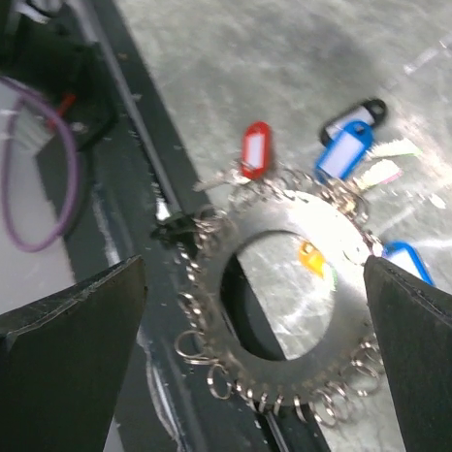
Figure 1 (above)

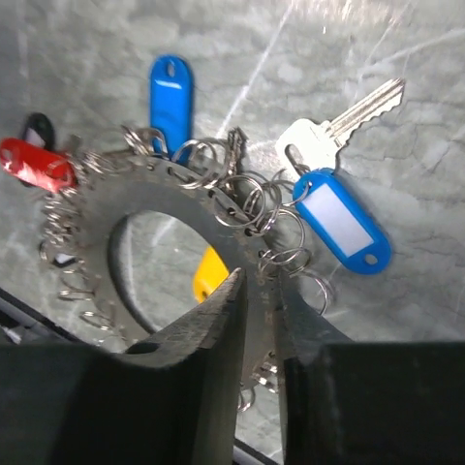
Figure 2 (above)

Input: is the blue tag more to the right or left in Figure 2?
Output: Right.
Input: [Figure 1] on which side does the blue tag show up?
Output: Right.
